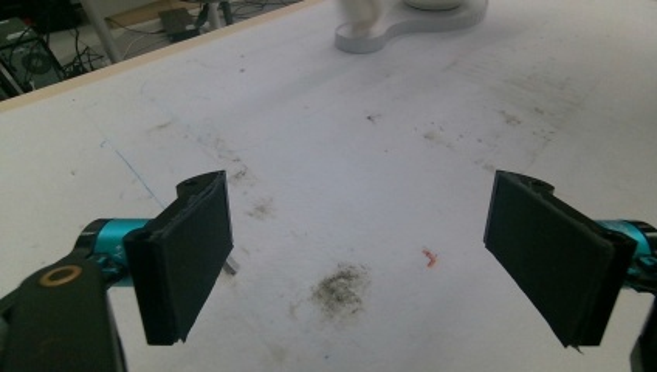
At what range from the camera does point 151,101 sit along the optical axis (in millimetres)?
318

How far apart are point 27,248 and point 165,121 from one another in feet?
0.448

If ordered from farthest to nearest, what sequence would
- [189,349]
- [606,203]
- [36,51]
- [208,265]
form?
[36,51]
[606,203]
[189,349]
[208,265]

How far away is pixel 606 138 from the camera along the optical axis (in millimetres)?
261

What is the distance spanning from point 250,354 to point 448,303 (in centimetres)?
10.1

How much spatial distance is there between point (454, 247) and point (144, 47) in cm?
218.8

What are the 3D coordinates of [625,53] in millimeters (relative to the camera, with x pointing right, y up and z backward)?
(320, 143, -361)

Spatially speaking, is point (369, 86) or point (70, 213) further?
point (369, 86)

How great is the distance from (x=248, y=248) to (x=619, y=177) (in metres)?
0.255

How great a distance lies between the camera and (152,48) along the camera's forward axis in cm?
187.5

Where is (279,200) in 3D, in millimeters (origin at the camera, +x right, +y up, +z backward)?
(-33, -10, -225)

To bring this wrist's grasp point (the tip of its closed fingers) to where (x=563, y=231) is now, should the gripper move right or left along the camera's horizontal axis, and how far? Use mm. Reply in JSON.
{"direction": "right", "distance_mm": 43}

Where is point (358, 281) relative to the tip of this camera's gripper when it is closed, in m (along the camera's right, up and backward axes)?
(0.007, -0.044, -0.069)

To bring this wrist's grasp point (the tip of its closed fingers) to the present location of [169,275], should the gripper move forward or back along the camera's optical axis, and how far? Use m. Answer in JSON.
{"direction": "back", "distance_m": 0.044}

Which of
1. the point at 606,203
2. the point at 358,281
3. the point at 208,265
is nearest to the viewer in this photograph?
the point at 208,265

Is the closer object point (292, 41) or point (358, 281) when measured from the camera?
point (358, 281)

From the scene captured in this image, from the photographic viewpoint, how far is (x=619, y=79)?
324 millimetres

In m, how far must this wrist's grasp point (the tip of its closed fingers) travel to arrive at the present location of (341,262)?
0.085

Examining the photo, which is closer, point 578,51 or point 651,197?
point 651,197

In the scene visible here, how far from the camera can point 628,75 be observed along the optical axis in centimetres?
32.8

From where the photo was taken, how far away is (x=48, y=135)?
0.283 m

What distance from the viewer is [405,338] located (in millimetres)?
161

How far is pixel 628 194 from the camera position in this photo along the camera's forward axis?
8.69 inches

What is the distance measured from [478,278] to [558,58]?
0.305 meters

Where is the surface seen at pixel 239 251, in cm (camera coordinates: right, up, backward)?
(-5.2, -3.9, -19.7)

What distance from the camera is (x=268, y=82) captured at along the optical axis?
33.5 cm

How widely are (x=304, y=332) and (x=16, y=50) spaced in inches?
64.39
